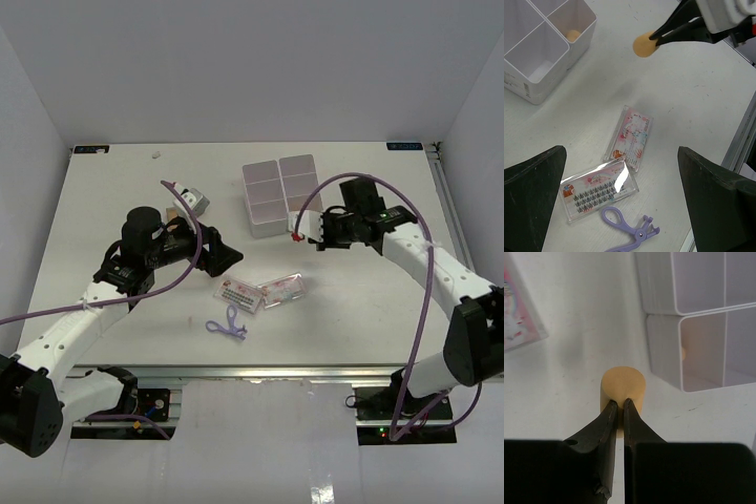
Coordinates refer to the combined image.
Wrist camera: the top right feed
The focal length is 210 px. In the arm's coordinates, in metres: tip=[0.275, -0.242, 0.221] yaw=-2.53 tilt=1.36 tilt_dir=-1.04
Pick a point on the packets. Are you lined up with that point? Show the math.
Packets: pixel (599, 193)
Spot straight below the gripper: (583, 193)
Error right in the picture ~ 0.026 m
Error up in the picture ~ 0.001 m
Picture right, in the arm's axes = (cos(yaw), sin(yaw)) = (cos(-2.53), sin(-2.53)) = (-0.819, -0.574)
Picture up, in the arm's axes = (-sin(yaw), cos(yaw)) = (0.574, -0.819)
Move = error right * picture right + error up * picture up = 0.026 * (-0.819, -0.574) + 0.001 * (0.574, -0.819) = (-0.021, -0.016) m
Goal = tip + move = (0.275, -0.242) + (-0.021, -0.016) = (0.254, -0.258) m
Length of the move = sqrt((-0.021)**2 + (-0.016)**2) = 0.026 m
Lined up (within 0.02 m)? 0.026 >= 0.02, so no
